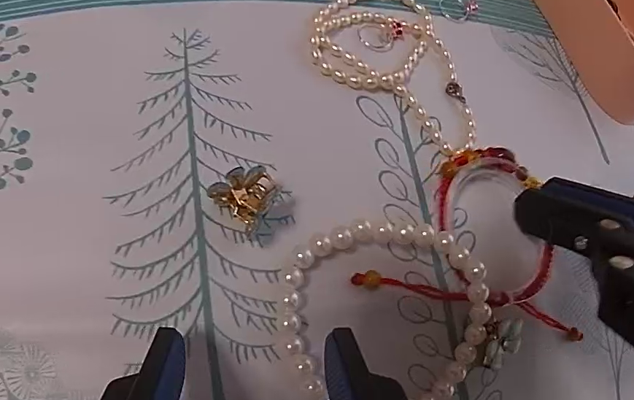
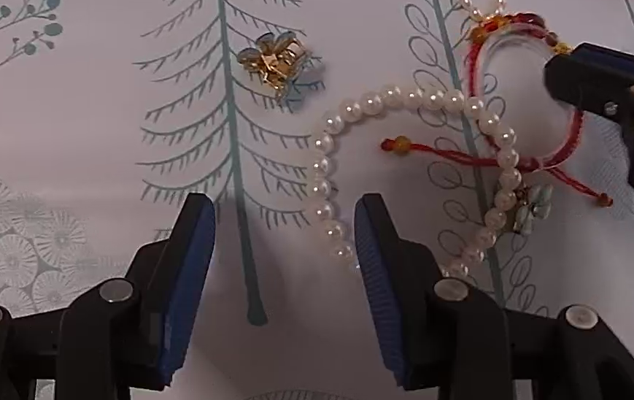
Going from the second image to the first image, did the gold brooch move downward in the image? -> yes
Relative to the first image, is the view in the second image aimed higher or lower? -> lower
